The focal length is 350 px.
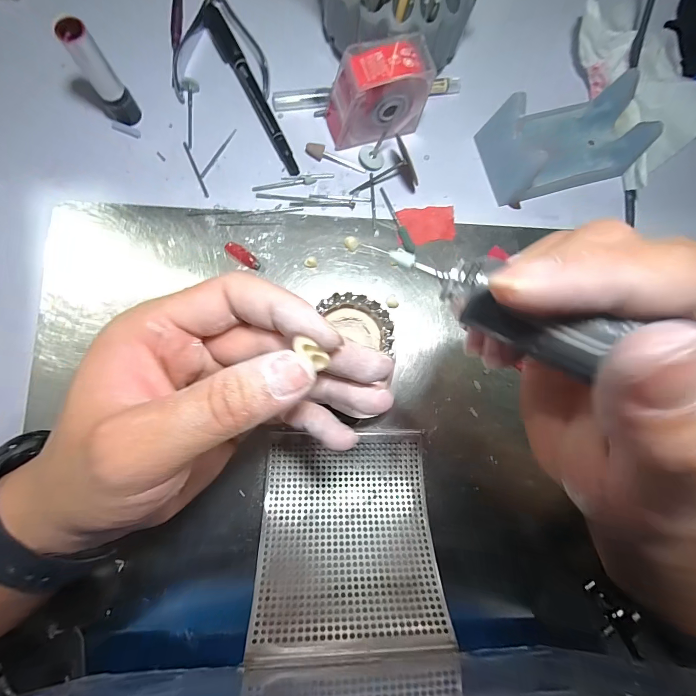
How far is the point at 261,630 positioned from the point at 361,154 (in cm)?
29.5

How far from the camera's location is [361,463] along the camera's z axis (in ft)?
0.717

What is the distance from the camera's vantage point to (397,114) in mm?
239

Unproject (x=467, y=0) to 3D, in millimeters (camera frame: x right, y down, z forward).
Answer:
(78, -225, 224)

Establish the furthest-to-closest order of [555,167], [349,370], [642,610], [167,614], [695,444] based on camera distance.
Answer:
1. [555,167]
2. [167,614]
3. [642,610]
4. [349,370]
5. [695,444]

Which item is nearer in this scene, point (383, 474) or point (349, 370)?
point (349, 370)

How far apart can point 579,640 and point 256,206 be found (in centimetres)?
32.4

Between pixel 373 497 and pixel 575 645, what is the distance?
0.129 meters

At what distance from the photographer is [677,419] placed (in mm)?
66

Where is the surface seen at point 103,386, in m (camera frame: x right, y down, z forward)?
(-0.086, 0.014, 0.122)

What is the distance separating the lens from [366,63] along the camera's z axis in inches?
8.26

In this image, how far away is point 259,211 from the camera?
9.61 inches

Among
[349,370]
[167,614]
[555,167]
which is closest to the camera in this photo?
[349,370]

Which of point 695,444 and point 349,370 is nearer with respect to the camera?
point 695,444

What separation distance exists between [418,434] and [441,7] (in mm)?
272

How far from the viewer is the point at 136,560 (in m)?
0.216

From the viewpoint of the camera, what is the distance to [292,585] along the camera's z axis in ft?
0.596

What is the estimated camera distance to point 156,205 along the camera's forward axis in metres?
0.238

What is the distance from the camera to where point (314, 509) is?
20.7cm

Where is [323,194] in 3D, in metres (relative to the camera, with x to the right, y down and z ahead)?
(-0.018, -0.111, 0.250)

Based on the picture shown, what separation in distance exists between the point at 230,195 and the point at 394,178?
11.9cm

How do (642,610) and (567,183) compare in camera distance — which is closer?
(642,610)

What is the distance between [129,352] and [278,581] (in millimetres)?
141
